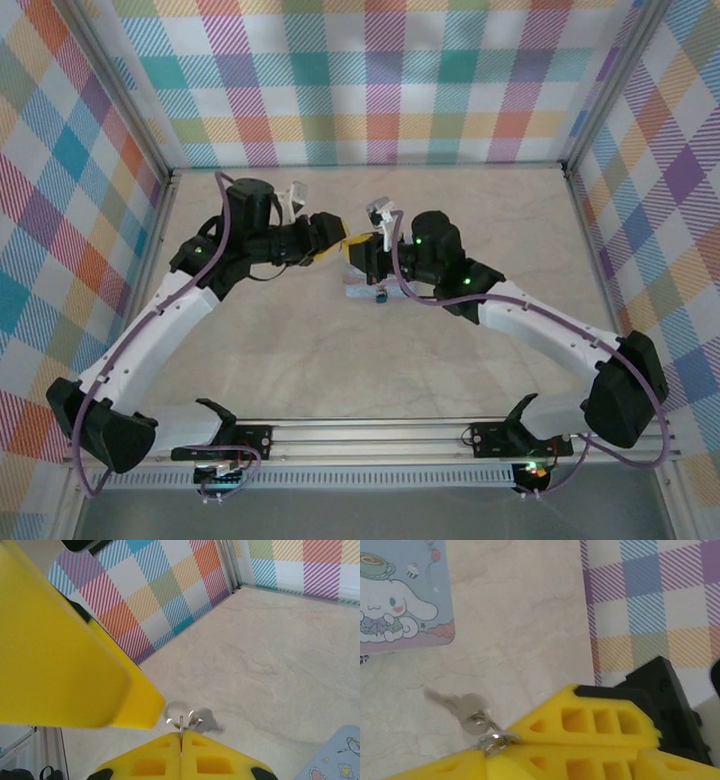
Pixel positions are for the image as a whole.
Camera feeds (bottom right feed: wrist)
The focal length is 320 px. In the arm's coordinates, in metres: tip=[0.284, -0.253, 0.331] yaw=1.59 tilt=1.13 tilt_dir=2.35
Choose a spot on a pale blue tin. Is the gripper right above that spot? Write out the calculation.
Pale blue tin: pixel (373, 577)
Spot straight below the gripper: (521, 763)
Gap right in the picture ≈ 0.051 m, after correcting for the viewing angle (in raw pixels, the point is left of the landing spot)
Gap up in the picture ≈ 0.134 m
Picture right, in the arm's axes = (cos(yaw), sin(yaw)) = (cos(1.59), sin(1.59)) = (-0.019, 1.000)
Picture up, in the arm's axes = (-sin(yaw), cos(yaw)) = (-1.000, -0.019)
Move = gap right × picture right + gap up × picture up = 0.051 × (-0.019, 1.000) + 0.134 × (-1.000, -0.019) = (-0.135, 0.048) m
Target = tip + move = (0.284, -0.253) + (-0.135, 0.048) = (0.149, -0.205) m
Length of the move = √((-0.135)² + 0.048²) = 0.143 m
Lined up (within 0.02 m)? 0.143 ≥ 0.02, so no
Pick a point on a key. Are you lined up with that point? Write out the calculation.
Key: pixel (460, 705)
Spot straight below the gripper: (521, 763)
Gap right in the picture ≈ 0.221 m, after correcting for the viewing angle (in raw pixels, the point is left of the landing spot)
Gap up in the picture ≈ 0.029 m
Picture right, in the arm's axes = (cos(yaw), sin(yaw)) = (cos(1.59), sin(1.59)) = (-0.019, 1.000)
Picture up, in the arm's axes = (-sin(yaw), cos(yaw)) = (-1.000, -0.019)
Move = gap right × picture right + gap up × picture up = 0.221 × (-0.019, 1.000) + 0.029 × (-1.000, -0.019) = (-0.033, 0.220) m
Target = tip + move = (0.284, -0.253) + (-0.033, 0.220) = (0.251, -0.033) m
Length of the move = √((-0.033)² + 0.220²) = 0.222 m
Lined up (within 0.02 m)? 0.222 ≥ 0.02, so no
